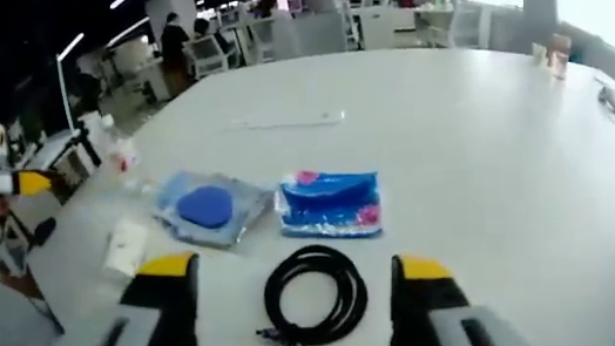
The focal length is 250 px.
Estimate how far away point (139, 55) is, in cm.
454.6
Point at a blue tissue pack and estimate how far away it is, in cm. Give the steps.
Location: (317, 204)
Edges: (275, 204), (379, 204)
Span in the image = 379 - 275 = 104 px
True span: about 13.6 cm
Depth = focal length * true span / span in the image = 250 * 13.6 / 104 = 32.7 cm
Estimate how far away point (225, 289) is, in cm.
25.1
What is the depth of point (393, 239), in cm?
25.7
